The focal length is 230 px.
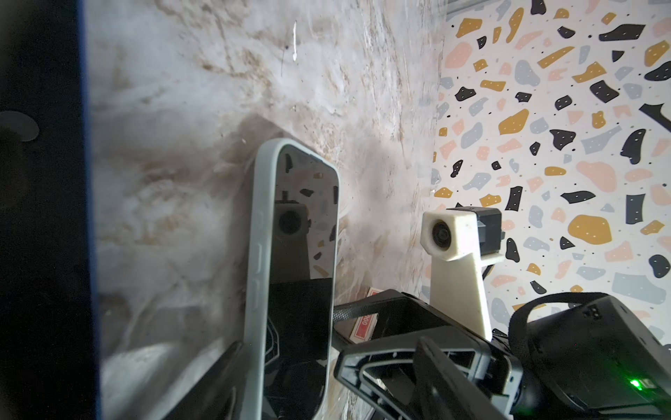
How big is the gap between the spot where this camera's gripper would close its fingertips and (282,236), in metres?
0.052

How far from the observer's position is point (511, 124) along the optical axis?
0.545m

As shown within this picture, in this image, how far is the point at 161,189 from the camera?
0.260 feet

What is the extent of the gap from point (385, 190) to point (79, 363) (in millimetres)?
261

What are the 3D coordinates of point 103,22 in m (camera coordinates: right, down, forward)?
(-0.062, -0.051, 0.065)

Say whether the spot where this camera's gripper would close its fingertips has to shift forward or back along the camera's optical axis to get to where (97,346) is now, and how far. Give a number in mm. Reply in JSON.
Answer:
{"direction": "back", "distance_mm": 27}

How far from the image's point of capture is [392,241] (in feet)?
1.043

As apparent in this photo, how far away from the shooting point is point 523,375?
0.568 feet

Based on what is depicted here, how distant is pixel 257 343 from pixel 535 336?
20.5 centimetres

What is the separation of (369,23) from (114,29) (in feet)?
0.655

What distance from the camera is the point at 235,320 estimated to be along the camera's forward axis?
0.359 feet

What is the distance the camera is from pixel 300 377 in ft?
0.448

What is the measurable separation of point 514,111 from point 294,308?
0.668m

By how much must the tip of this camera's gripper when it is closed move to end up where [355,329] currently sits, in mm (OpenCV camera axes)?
(19, 33, 95)

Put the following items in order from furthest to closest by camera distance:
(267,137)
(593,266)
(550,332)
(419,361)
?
1. (593,266)
2. (550,332)
3. (267,137)
4. (419,361)

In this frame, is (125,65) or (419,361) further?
(419,361)

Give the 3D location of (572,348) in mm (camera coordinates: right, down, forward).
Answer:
(161, 81, 157)

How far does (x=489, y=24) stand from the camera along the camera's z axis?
22.42 inches

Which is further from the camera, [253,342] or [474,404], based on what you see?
[253,342]

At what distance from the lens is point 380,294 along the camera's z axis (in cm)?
20.0

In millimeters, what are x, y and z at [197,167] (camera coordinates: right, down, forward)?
(-51, -18, 89)

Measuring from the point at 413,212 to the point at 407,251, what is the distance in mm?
66

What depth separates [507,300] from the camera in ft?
1.764

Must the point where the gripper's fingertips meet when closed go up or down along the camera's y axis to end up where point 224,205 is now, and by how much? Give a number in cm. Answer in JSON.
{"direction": "up", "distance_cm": 5.6}

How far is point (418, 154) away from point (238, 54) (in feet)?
1.229

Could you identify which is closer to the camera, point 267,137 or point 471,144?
point 267,137

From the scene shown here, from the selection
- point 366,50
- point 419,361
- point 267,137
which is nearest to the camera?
point 419,361
